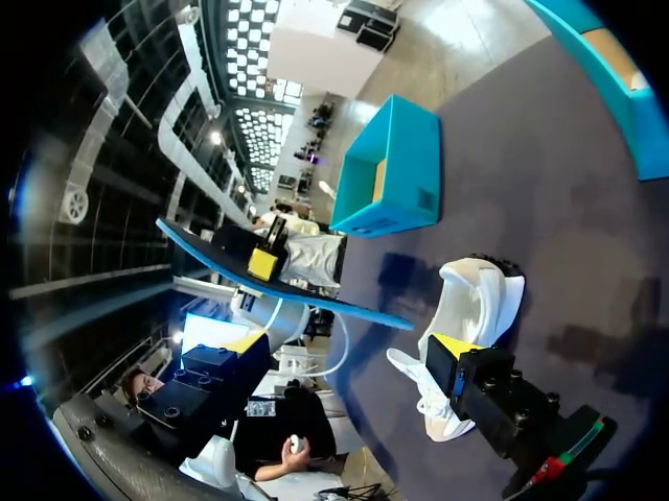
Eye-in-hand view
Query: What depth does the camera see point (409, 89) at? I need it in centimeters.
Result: 228.0
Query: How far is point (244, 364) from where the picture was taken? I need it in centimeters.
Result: 8.2
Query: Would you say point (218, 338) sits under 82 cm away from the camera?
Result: no
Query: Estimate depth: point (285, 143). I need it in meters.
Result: 6.999
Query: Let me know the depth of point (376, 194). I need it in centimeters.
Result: 75.4
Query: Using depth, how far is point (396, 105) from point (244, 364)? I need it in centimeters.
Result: 54.0
